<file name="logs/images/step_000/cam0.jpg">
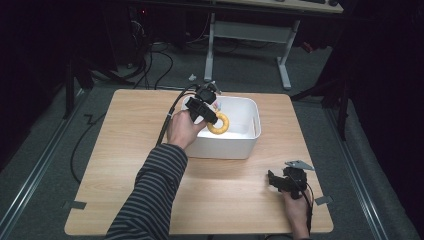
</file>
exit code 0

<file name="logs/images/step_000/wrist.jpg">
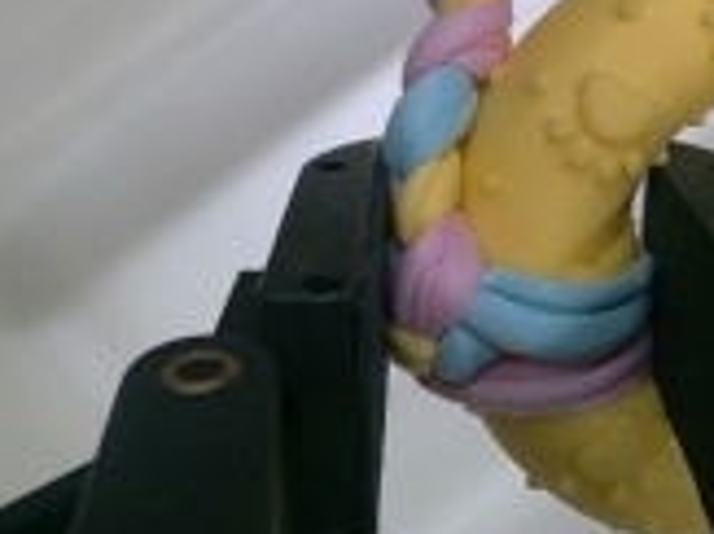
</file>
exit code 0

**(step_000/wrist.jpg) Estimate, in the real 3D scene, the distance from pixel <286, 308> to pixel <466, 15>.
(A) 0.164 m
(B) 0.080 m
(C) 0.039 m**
C

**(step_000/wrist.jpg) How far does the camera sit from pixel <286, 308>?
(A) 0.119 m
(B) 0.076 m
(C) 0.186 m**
B

